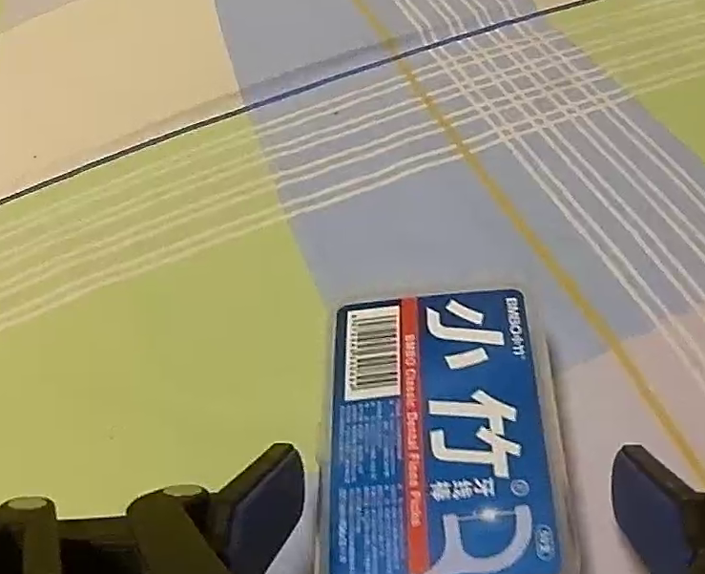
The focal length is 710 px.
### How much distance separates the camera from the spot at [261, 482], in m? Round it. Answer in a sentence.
The distance between the lens and the spot at [261, 482] is 0.12 m.

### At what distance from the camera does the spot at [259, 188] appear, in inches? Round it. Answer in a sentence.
The spot at [259, 188] lies at roughly 10 in from the camera.

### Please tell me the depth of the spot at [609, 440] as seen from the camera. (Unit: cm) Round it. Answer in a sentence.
Looking through the camera, the spot at [609, 440] is about 17 cm away.

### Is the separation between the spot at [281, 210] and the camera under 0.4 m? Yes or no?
yes

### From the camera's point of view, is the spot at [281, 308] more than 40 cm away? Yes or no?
no

